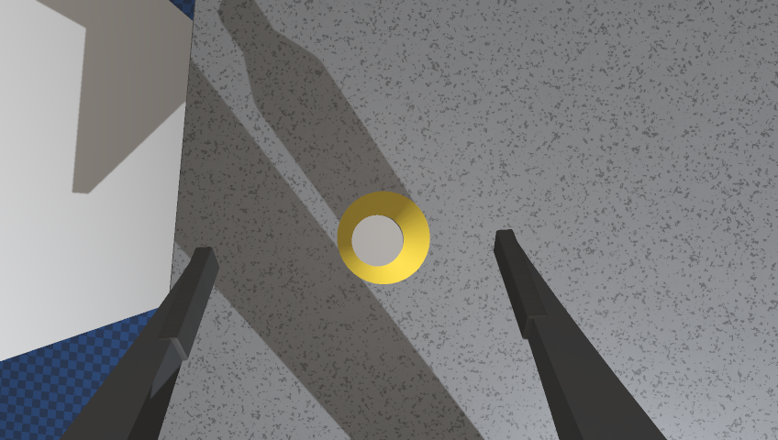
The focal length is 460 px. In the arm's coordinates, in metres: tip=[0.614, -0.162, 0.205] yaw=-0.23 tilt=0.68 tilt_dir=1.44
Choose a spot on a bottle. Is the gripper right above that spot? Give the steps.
Bottle: at (383, 237)
Going straight down, the gripper lands at: (381, 237)
Error right in the image ≈ 0.001 m
Error up in the image ≈ -0.001 m
Image right, in the arm's axes = (cos(yaw), sin(yaw)) = (cos(-0.23), sin(-0.23)) = (0.974, -0.228)
Image up, in the arm's axes = (-sin(yaw), cos(yaw)) = (0.228, 0.974)
Move = error right × image right + error up × image up = 0.001 × (0.974, -0.228) + (-0.001) × (0.228, 0.974) = (0.001, -0.001) m
Goal = tip + move = (0.614, -0.162) + (0.001, -0.001) = (0.615, -0.163) m
Distance to move = √(0.001² + (-0.001)²) = 0.001 m
Lined up (within 0.02 m)? 0.001 < 0.02, so yes
